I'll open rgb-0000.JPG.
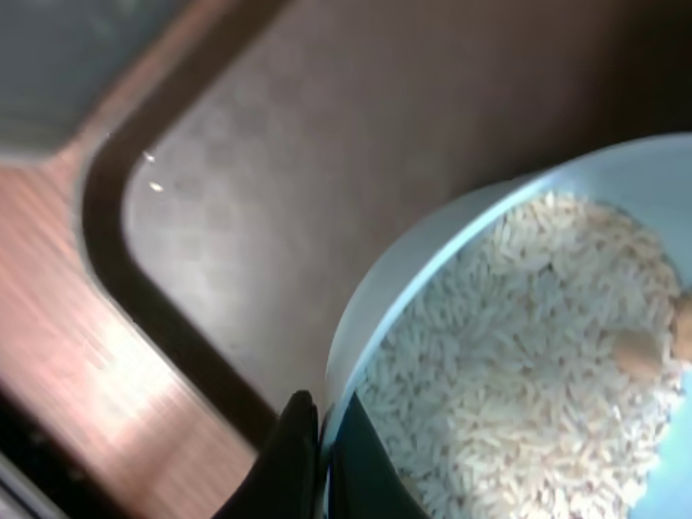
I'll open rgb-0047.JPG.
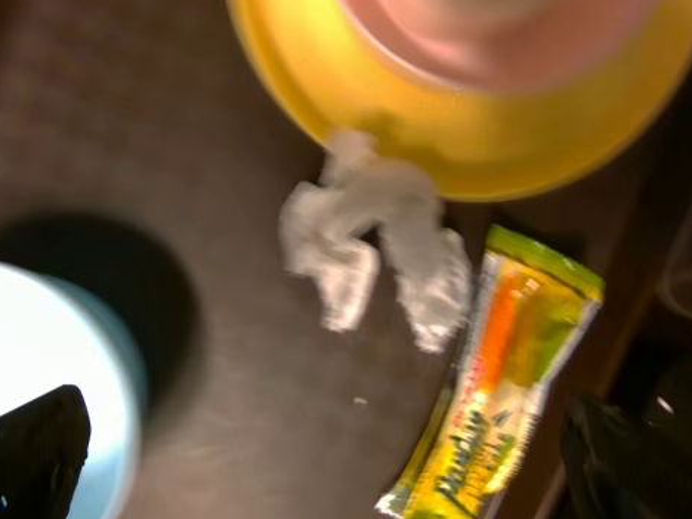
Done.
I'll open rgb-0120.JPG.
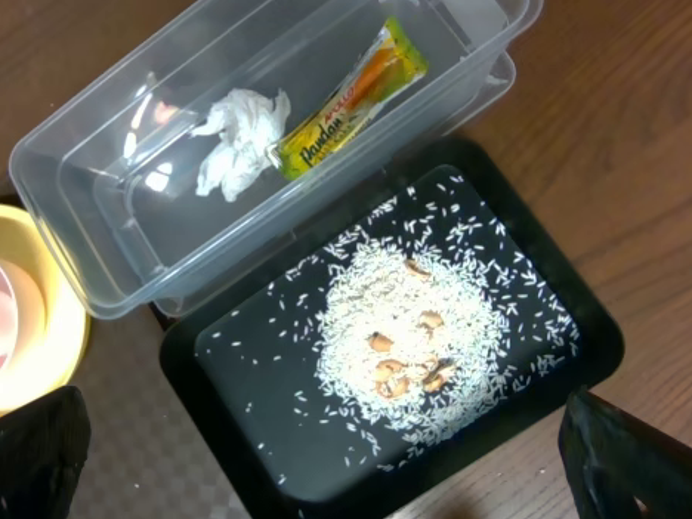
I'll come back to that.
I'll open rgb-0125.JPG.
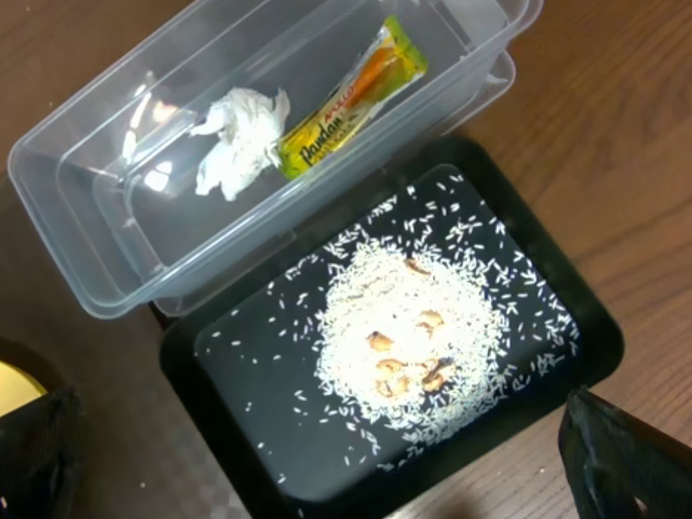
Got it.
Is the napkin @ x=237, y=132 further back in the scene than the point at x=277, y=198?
yes
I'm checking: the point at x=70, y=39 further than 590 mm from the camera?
no
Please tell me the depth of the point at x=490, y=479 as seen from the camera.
It's 348 mm away.
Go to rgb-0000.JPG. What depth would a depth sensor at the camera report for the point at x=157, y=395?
Its depth is about 204 mm.
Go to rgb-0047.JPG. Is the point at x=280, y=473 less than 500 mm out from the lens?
yes
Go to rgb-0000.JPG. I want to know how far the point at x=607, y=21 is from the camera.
Its depth is about 166 mm.
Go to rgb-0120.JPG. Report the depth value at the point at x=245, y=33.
That's 333 mm.
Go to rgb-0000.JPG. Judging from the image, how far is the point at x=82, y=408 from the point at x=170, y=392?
Around 43 mm.
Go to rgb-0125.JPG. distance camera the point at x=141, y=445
The point at x=141, y=445 sits about 372 mm away.
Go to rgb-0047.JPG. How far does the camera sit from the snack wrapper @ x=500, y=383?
It's roughly 201 mm from the lens.
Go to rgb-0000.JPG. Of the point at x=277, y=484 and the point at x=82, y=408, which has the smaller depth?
It looks like the point at x=277, y=484 is nearer.
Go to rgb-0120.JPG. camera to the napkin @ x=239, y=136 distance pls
Somewhere near 345 mm.
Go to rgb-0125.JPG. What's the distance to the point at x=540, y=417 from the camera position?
The point at x=540, y=417 sits about 342 mm away.
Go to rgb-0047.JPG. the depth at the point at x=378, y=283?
It's roughly 208 mm from the lens.
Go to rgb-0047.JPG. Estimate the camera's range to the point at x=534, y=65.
172 mm from the camera.
